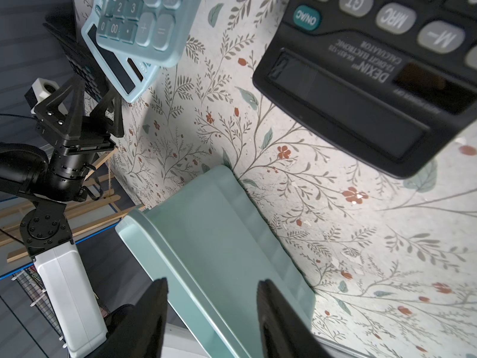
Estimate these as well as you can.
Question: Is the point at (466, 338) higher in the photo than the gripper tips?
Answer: no

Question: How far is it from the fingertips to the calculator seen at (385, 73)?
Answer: about 15 cm

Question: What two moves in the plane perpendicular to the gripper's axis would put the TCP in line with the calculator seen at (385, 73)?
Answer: right by 10 cm, up by 9 cm

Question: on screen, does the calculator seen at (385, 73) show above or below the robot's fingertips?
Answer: above

